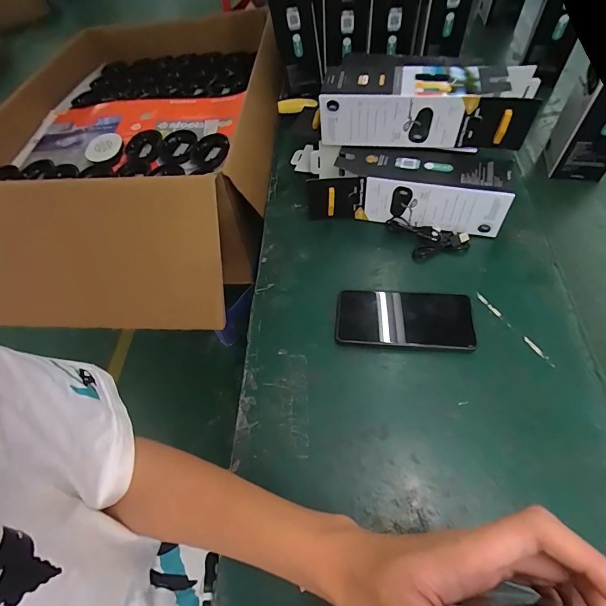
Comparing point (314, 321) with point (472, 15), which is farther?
point (472, 15)

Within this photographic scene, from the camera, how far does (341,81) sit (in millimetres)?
502

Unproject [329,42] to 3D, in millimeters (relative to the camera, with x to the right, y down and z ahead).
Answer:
(47, -473, 667)

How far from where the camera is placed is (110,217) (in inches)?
27.49

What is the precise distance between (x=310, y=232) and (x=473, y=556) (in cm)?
43.7

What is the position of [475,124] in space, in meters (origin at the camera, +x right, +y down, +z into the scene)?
(0.229, -0.238, 0.490)

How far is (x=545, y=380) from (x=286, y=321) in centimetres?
30.9

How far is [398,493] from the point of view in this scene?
1.196ft

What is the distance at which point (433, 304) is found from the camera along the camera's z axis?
46.1 centimetres

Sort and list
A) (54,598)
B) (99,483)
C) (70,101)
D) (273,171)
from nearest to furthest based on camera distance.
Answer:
(54,598)
(99,483)
(273,171)
(70,101)

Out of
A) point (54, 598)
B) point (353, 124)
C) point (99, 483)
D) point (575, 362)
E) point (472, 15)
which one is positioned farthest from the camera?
point (472, 15)

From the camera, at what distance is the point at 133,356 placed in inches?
48.40

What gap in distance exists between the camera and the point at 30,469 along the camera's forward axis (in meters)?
0.251

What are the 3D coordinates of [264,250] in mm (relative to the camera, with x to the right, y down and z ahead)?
(-56, -76, 539)

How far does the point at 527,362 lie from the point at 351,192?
1.026 ft

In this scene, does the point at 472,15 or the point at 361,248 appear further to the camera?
the point at 472,15

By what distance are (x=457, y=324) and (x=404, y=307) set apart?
0.065 meters

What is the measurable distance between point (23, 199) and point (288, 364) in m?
0.630

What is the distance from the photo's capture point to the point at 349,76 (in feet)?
1.675

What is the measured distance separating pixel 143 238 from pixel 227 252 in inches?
6.75

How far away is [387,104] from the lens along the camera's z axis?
0.478m

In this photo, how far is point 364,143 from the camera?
1.726 feet

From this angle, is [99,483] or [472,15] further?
[472,15]
